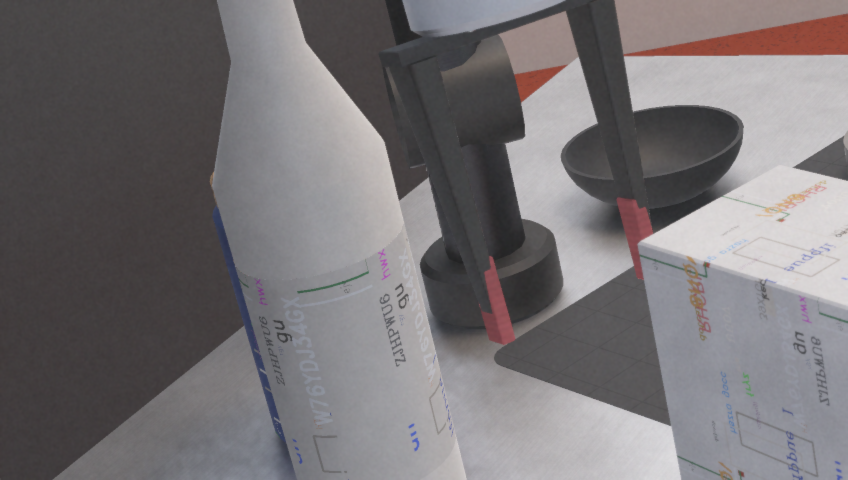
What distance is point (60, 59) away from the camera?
3.801 feet

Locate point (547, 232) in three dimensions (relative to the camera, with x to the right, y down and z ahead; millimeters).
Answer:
(71, -4, 994)

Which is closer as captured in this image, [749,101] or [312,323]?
[312,323]

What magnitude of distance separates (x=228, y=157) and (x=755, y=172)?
0.471 m

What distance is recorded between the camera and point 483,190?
3.142 ft

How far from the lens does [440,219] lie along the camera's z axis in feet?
3.209

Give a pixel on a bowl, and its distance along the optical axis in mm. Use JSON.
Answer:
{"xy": [662, 152], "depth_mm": 1129}

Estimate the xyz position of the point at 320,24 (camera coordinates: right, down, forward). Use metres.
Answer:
(-0.083, -0.172, 1.386)

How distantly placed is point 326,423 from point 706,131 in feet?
1.481

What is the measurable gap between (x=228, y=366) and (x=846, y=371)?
0.581 metres

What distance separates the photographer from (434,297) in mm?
985

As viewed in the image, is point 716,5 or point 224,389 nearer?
point 224,389

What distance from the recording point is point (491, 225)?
966 mm

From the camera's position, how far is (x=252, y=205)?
714mm

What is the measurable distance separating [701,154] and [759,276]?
2.078ft

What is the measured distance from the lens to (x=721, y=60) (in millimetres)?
1290

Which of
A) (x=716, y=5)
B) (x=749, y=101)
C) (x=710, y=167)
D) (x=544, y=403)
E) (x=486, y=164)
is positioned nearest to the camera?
(x=544, y=403)

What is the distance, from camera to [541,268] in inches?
38.25
